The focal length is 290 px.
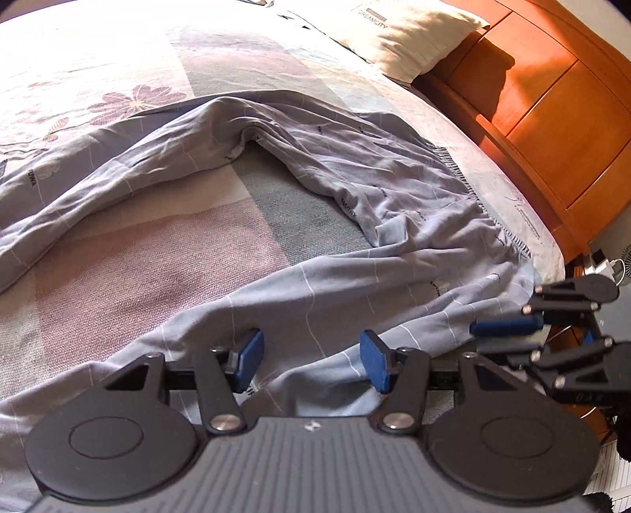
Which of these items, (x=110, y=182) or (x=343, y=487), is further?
(x=110, y=182)

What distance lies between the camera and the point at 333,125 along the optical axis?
0.324 meters

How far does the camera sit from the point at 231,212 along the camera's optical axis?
21.0 centimetres

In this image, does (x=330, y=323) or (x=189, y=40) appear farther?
(x=189, y=40)

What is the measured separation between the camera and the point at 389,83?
63.7cm

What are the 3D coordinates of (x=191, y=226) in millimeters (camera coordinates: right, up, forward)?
(-83, 28, 189)

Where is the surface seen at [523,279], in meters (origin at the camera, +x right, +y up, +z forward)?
(0.291, -0.018, 0.331)

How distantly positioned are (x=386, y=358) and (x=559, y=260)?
689 mm

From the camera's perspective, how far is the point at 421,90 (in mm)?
761

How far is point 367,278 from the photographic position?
0.654ft

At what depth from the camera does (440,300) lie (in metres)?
0.246

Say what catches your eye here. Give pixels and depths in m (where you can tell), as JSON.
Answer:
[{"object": "headboard", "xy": [552, 118]}, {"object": "bed", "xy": [138, 245], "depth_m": 0.163}]

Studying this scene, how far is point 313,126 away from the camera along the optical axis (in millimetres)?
311

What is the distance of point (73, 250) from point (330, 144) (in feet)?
0.865

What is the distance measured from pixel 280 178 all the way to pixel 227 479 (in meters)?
0.236

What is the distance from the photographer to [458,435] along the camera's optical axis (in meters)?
0.053

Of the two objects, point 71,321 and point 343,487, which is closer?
point 343,487

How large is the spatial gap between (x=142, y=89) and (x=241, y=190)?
20.2cm
